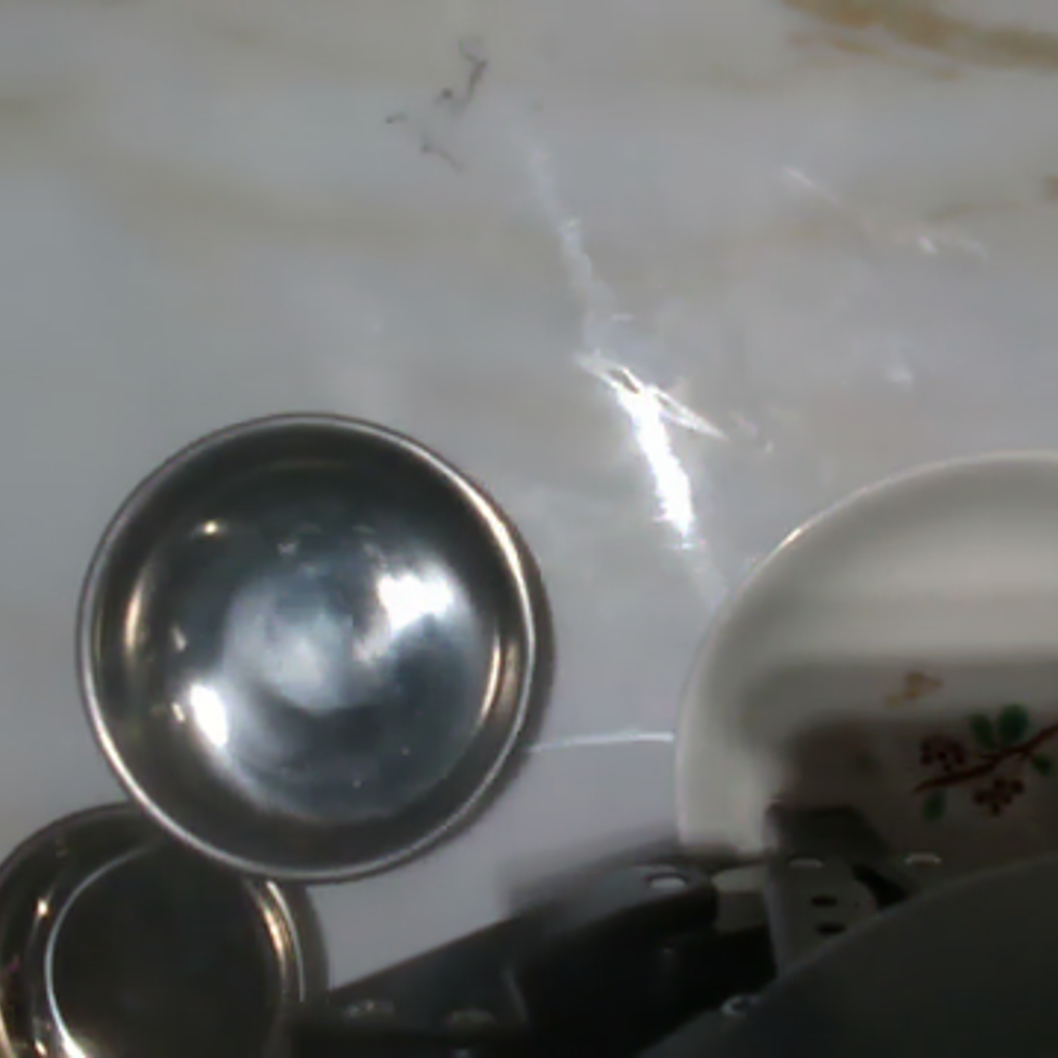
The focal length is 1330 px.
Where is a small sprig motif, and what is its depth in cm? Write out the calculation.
Position in the image: (985, 765)
Endpoints: (970, 719), (1011, 800)
Apparent size = √((1011 - 970)² + (800 - 719)²) = 91 px
Actual size ≈ 1.4 cm
Distance from the camera = focal length · actual size / apparent size = 1330 · 1.4 / 91 = 20.5 cm
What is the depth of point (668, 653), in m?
0.229
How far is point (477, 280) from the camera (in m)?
0.234
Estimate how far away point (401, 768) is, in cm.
22.8
